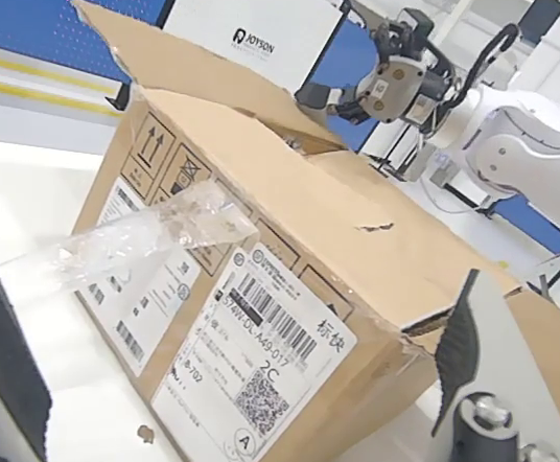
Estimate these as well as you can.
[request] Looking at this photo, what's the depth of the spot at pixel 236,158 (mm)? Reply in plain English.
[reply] The distance from the camera to the spot at pixel 236,158 is 315 mm.
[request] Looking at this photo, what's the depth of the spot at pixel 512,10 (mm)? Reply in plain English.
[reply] The distance from the camera to the spot at pixel 512,10 is 6259 mm.
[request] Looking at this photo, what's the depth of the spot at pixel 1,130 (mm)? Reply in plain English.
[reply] The distance from the camera to the spot at pixel 1,130 is 1823 mm.
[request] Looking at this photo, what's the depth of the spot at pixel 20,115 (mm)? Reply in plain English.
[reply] The distance from the camera to the spot at pixel 20,115 is 2014 mm.
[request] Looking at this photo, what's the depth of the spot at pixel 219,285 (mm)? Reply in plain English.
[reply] The distance from the camera to the spot at pixel 219,285 is 289 mm.
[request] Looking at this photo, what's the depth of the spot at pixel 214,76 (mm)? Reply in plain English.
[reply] The distance from the camera to the spot at pixel 214,76 is 430 mm.
